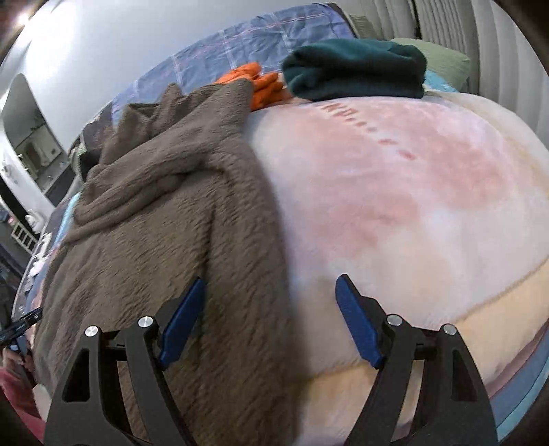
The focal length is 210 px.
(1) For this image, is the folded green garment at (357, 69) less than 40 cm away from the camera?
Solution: Yes.
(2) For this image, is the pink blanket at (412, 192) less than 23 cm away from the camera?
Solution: Yes.
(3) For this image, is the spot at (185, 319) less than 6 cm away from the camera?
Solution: No.
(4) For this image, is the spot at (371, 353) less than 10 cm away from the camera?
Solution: Yes.
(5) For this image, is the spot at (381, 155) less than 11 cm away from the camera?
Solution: No.
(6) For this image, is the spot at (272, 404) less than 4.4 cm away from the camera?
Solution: No.
